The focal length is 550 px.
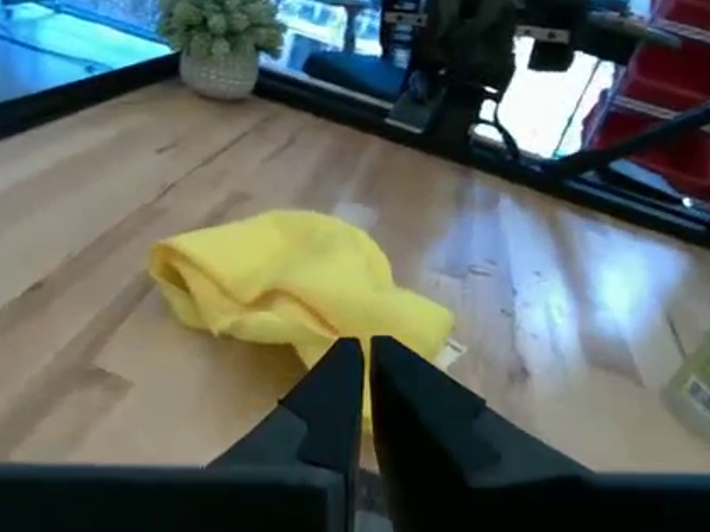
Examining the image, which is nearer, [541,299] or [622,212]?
[541,299]

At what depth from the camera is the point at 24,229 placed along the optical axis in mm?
370

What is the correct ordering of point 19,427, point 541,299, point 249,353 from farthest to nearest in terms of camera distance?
point 541,299 → point 249,353 → point 19,427

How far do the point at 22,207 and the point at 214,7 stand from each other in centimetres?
36.6

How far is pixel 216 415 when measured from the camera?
0.291 meters

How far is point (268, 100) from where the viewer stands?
77.5 cm

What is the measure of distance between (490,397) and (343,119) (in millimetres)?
499

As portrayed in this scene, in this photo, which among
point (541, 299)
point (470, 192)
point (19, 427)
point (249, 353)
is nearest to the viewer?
point (19, 427)

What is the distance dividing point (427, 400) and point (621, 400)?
0.395 metres

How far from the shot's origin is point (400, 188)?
0.632 meters

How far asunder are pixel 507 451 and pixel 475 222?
1.851 ft

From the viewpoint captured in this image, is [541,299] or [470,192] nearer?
[541,299]

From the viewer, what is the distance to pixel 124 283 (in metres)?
0.356

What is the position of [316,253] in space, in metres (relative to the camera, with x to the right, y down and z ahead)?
(-0.026, -0.008, 0.352)

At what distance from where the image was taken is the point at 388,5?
1.772ft

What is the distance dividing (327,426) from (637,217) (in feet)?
2.731

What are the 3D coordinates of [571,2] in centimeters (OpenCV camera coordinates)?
(20.4, -24.9, 53.1)

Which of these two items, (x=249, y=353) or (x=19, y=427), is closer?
(x=19, y=427)

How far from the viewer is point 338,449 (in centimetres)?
6.5

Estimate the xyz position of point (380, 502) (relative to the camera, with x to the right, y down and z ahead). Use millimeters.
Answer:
(12, 118, 274)

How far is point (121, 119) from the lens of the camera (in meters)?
0.576

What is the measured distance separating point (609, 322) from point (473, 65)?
0.269m

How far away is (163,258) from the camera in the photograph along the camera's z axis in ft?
1.075
